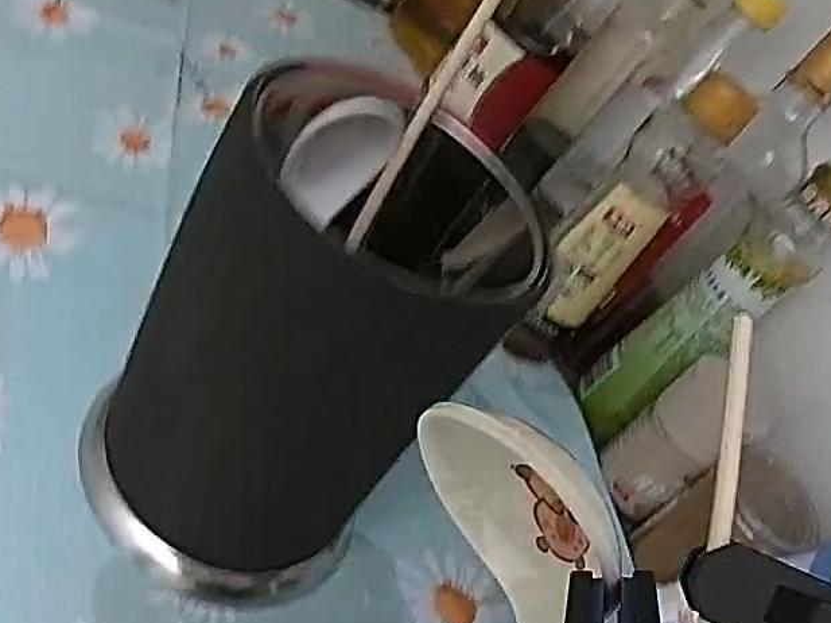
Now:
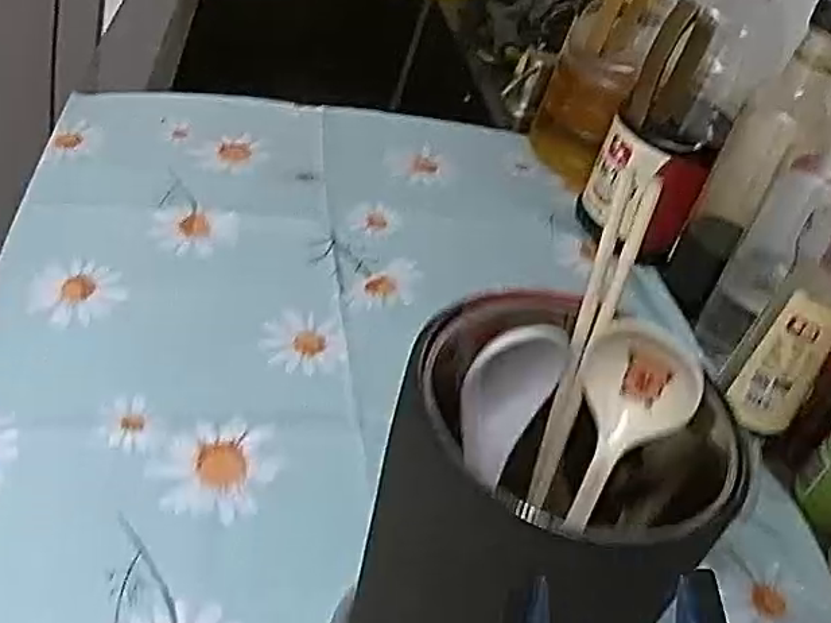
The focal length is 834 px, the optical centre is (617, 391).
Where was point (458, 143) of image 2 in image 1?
[322, 6]
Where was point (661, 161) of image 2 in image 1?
[515, 56]
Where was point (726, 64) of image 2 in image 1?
out of view
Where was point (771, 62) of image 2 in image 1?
out of view
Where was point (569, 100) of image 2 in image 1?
out of view
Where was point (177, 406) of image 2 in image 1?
out of view
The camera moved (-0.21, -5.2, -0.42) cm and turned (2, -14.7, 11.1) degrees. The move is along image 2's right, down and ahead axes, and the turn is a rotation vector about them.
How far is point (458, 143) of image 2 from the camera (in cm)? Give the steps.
In image 1: (322, 6)
Lens distortion: too large to triangulate
Depth by eye ≈ 68.9 cm
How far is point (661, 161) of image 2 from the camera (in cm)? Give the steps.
In image 1: (515, 56)
Lens distortion: too large to triangulate
Depth by eye ≈ 58.3 cm
